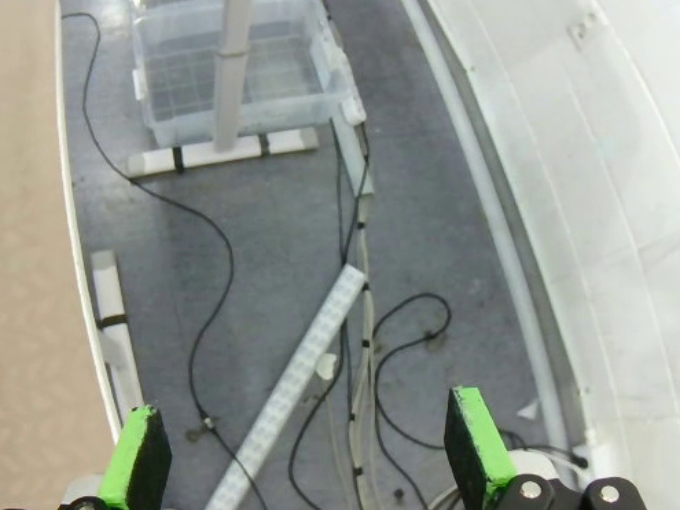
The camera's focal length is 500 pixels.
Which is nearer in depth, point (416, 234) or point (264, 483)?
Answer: point (264, 483)
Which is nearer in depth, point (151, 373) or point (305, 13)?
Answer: point (151, 373)
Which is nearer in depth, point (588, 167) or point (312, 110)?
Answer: point (588, 167)
